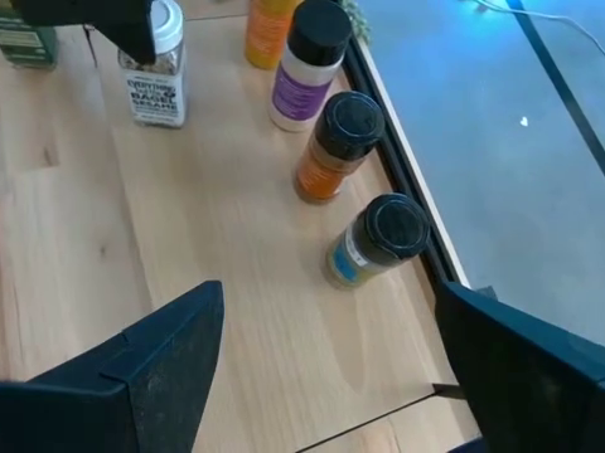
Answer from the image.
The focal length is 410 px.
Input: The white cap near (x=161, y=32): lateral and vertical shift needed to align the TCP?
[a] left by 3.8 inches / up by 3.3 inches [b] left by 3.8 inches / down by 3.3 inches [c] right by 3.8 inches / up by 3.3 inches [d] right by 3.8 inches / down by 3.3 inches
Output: [a]
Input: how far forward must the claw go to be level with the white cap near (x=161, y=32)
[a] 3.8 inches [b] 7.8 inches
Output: [b]
